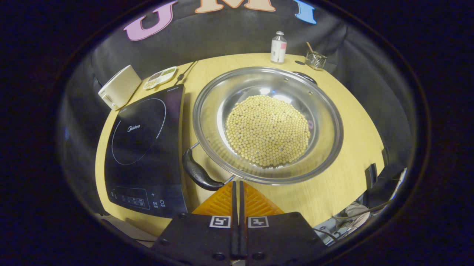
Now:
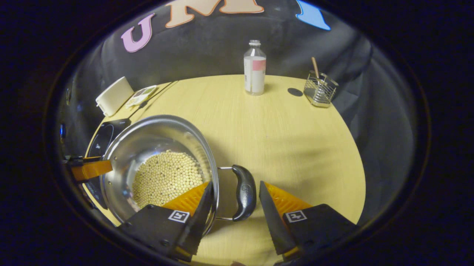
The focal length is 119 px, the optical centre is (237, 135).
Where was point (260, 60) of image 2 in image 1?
[284, 43]
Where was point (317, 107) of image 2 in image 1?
[317, 70]
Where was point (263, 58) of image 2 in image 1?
[285, 42]
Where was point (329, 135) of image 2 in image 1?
[331, 84]
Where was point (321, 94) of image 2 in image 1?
[318, 63]
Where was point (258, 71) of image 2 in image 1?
[283, 49]
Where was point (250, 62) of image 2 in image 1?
[279, 43]
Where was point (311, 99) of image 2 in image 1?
[312, 66]
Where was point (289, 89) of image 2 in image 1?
[295, 61]
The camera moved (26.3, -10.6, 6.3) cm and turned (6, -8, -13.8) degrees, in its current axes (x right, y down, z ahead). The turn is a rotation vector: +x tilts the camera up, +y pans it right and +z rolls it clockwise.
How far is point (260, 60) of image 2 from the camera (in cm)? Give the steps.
Same point in image 1: (284, 43)
Lens distortion: too large to triangulate
Estimated depth ~ 24.5 cm
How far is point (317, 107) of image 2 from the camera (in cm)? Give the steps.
Same point in image 1: (317, 70)
Lens distortion: too large to triangulate
Estimated depth ~ 30.8 cm
